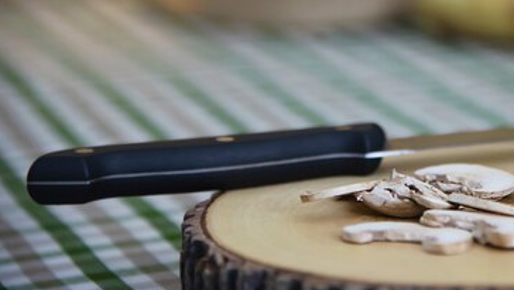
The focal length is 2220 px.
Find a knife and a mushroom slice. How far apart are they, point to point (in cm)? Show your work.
Knife: pixel (247, 161), depth ~ 88.0 cm
Mushroom slice: pixel (410, 235), depth ~ 81.7 cm
Difference in the image plane ~ 6.9 cm
Depth difference = 88.0 - 81.7 = 6.3 cm
Straight-line distance = sqrt(difference in the image plane**2 + depth difference**2) = sqrt(6.9**2 + 6.3**2) = 9.3 cm
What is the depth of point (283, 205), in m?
0.863
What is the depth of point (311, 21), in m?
1.547
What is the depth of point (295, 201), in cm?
87.1
